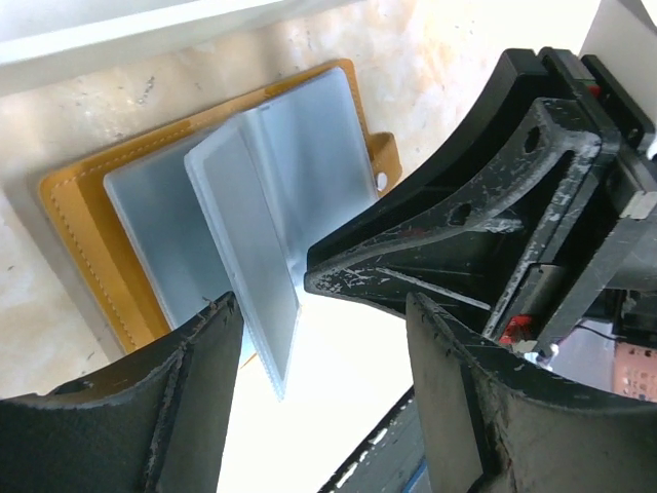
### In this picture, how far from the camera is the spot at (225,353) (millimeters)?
123

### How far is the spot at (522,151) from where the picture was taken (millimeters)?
131

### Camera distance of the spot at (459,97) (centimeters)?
31.4

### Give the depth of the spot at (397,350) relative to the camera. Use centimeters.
29.9

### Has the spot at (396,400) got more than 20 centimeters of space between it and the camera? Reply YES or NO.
YES

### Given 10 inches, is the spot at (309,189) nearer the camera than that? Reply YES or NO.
YES

